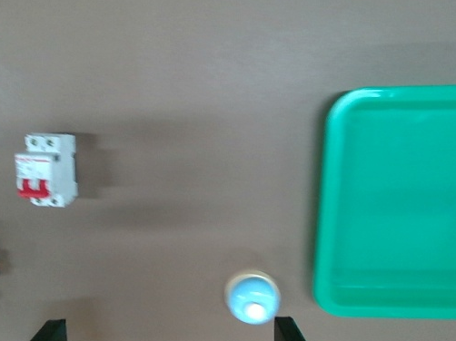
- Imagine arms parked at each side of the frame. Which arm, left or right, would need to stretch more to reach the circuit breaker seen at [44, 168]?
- right
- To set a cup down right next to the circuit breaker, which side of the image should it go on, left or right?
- left
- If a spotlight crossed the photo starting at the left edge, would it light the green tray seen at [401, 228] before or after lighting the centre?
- after
